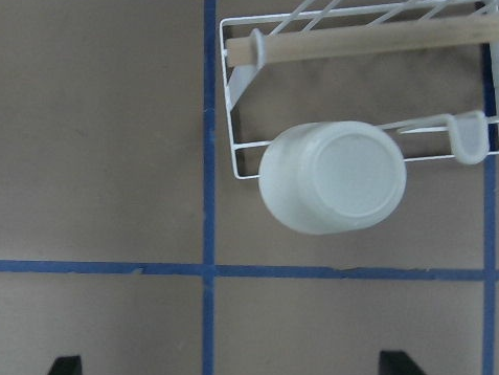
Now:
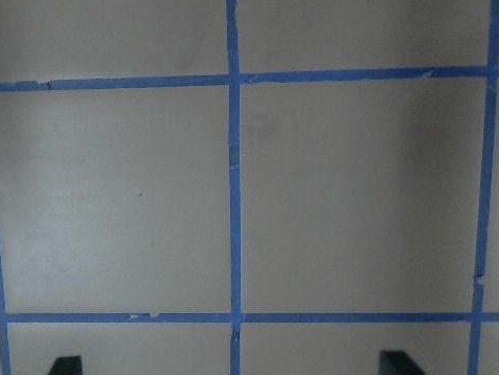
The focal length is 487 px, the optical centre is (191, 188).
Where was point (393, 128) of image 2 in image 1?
[103, 327]
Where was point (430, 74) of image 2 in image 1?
[141, 271]
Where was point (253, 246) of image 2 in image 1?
out of view
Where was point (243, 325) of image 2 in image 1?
out of view
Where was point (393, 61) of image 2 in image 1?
[102, 254]
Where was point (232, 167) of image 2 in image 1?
out of view
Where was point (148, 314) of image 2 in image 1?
out of view
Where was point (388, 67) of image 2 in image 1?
[96, 261]
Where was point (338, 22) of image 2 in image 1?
[42, 210]
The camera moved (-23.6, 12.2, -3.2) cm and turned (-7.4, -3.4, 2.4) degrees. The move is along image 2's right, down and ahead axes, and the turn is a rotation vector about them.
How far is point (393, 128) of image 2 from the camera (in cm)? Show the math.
In image 1: (103, 327)
Lens distortion: small
Without the rotation = (103, 327) rotated by (7.4, 3.4, -2.4) degrees = (139, 263)
Parallax in x = 139 - 393 = -254 px
Pixels from centre = 139 - 191 = -52 px
Depth = (focal length · move right - pixels from centre · move ahead) / parallax = (487 · (-23.6) - (-52) · (-3.2)) / (-254) = (-11493.2 - 166.4) / (-254) = -11659.6 / (-254) = 45.9 cm
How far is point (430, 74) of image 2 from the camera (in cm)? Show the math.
In image 1: (141, 271)
Lens distortion: small
Without the rotation = (141, 271) rotated by (7.4, 3.4, -2.4) degrees = (173, 208)
Parallax in x = 173 - 430 = -257 px
Pixels from centre = 173 - 191 = -18 px
Depth = (focal length · move right - pixels from centre · move ahead) / parallax = (487 · (-23.6) - (-18) · (-3.2)) / (-257) = (-11493.2 - 57.6) / (-257) = -11550.8 / (-257) = 44.9 cm
